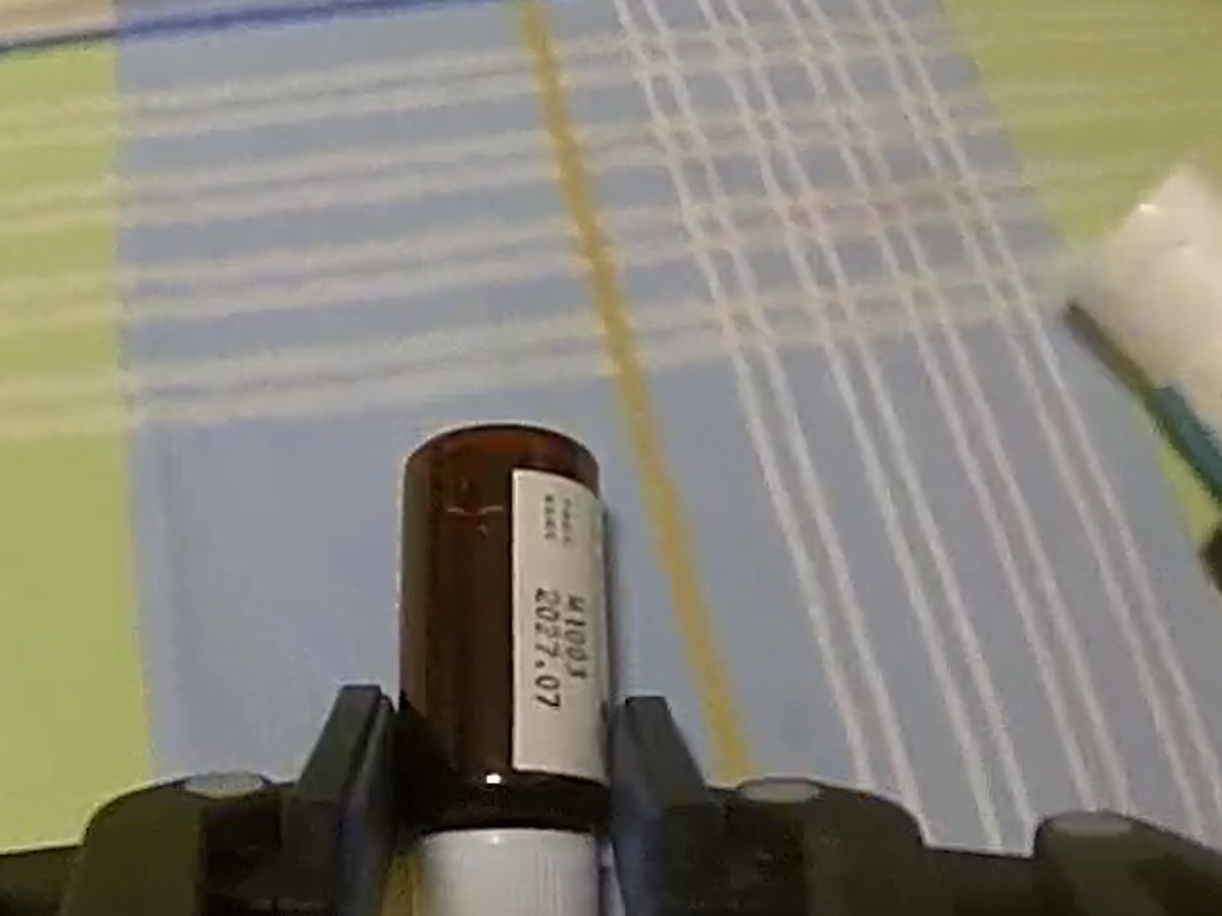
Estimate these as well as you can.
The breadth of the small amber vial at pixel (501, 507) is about 2.2 cm.
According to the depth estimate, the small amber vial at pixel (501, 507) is 15.4 cm from the camera.
